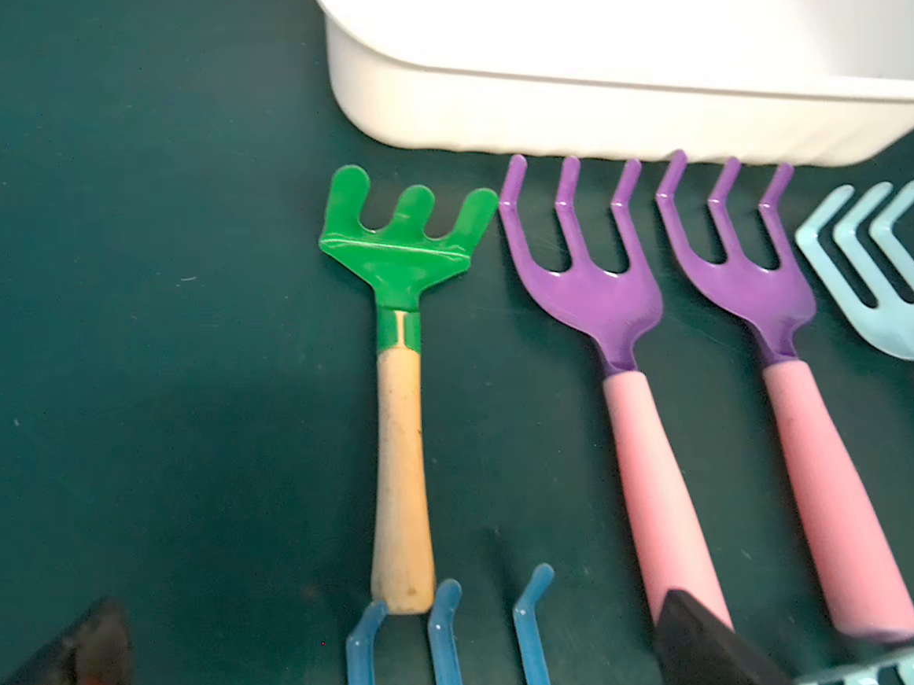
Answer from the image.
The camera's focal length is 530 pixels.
[request] Find the offset of the white storage box @ (585,118) from the fingertip point, expressed in the gripper frame. Report lengths in mm. Just the number. Positive means right and down and forward.
[reply] +86, -43, +180
